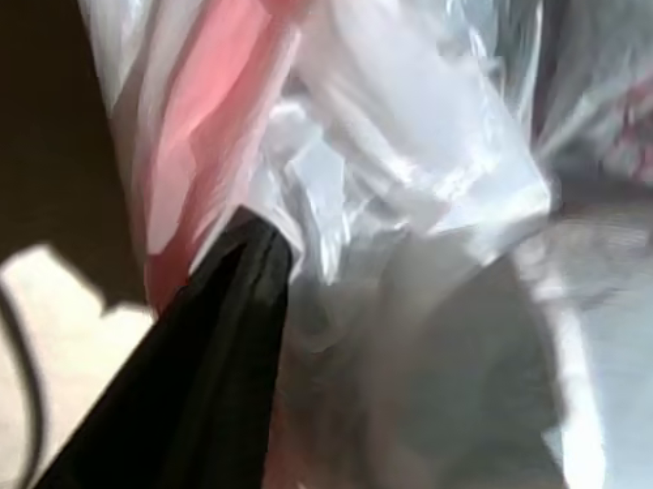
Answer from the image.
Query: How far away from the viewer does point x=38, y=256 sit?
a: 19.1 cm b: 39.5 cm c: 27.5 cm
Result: b
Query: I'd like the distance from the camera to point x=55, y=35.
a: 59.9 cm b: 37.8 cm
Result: b
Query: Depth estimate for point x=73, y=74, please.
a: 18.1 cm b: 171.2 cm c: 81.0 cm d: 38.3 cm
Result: d
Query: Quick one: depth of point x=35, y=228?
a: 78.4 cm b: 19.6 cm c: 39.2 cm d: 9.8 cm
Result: c
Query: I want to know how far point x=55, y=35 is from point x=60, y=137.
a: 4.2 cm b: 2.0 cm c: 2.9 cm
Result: a
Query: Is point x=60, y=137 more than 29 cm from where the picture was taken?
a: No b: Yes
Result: b
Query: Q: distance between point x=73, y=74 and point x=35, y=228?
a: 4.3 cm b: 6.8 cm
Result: b
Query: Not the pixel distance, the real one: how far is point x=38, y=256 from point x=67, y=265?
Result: 1.2 cm
